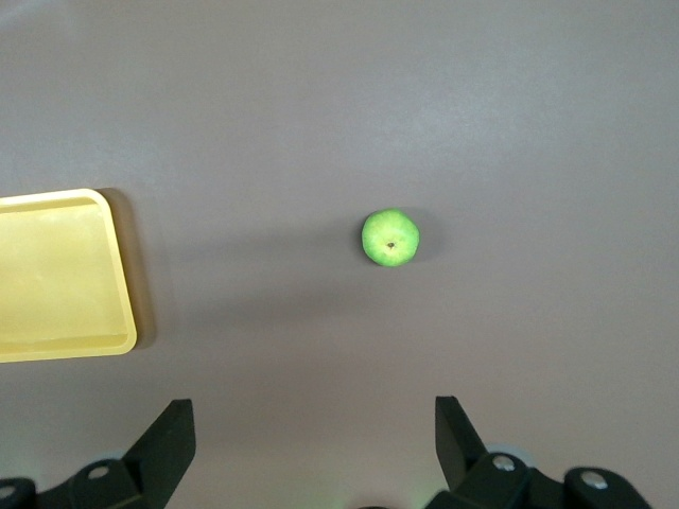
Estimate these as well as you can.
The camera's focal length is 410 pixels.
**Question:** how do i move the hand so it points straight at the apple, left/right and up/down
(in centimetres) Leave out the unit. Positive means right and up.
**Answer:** (+7.6, +4.3)

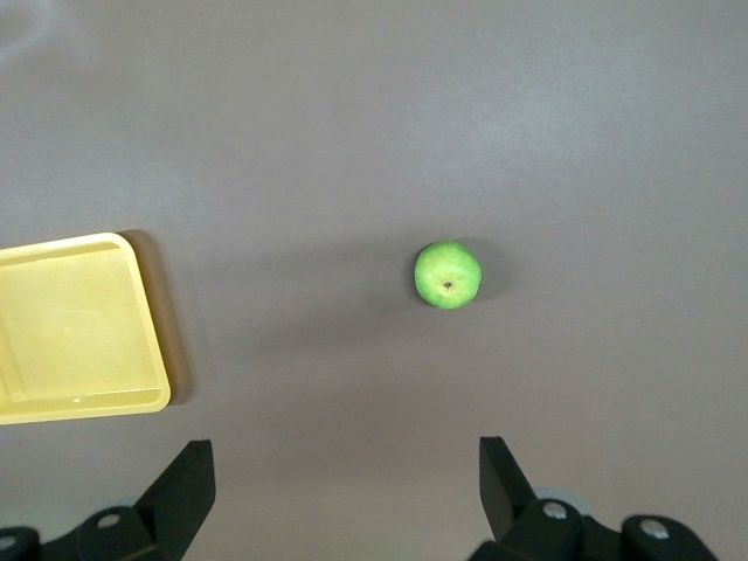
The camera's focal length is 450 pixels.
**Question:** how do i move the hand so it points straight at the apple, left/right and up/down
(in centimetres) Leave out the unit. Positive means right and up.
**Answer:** (+9.3, +3.2)

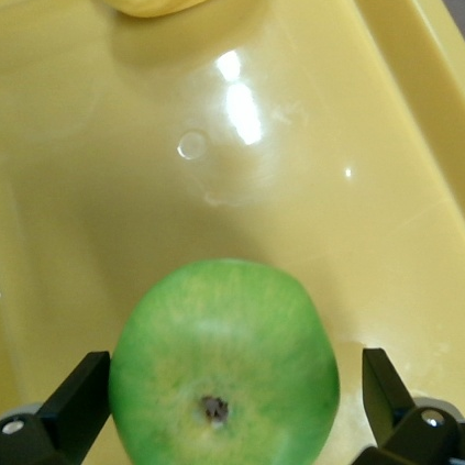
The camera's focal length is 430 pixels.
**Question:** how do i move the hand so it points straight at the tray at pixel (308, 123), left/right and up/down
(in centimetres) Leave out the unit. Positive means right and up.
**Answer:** (+3.2, +9.3)

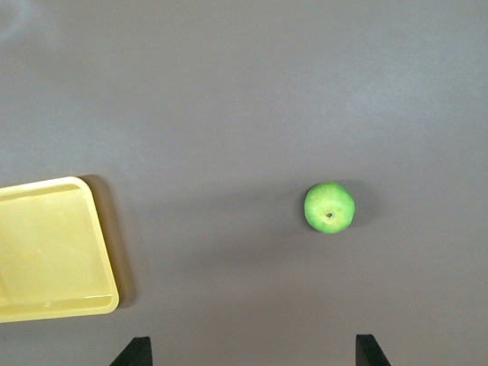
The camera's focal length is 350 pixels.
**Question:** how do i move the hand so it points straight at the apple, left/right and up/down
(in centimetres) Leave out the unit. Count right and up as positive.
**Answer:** (+9.1, +3.5)

